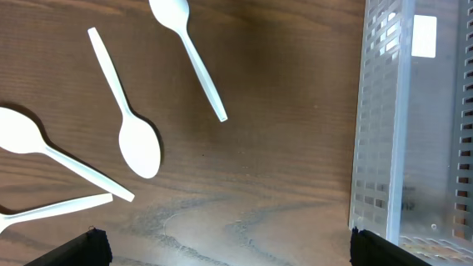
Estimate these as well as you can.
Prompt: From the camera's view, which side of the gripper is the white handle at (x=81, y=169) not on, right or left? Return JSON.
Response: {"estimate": "right"}

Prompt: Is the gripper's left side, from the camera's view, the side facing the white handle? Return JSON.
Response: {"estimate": "yes"}

